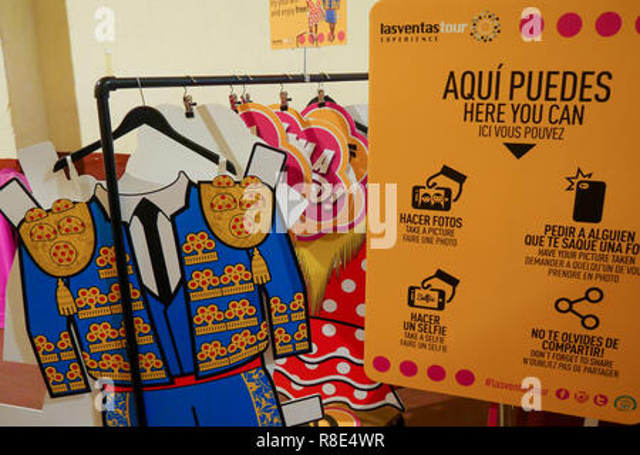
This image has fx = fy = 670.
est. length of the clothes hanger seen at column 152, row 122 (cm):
42.7
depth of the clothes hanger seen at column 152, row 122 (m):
1.642
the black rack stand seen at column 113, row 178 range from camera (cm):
161.6
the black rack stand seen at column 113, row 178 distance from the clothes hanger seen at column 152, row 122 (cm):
16.7
